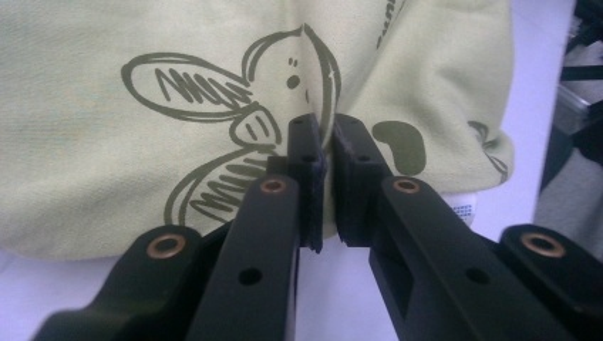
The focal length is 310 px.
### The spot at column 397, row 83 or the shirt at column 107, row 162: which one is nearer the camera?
The shirt at column 107, row 162.

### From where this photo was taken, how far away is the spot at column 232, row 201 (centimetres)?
11.6 centimetres.

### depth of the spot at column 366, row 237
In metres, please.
0.090 metres.

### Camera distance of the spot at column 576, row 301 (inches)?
2.0 inches.

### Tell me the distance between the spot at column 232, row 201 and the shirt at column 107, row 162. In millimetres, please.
45 millimetres.

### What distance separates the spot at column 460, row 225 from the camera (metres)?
0.064 metres.

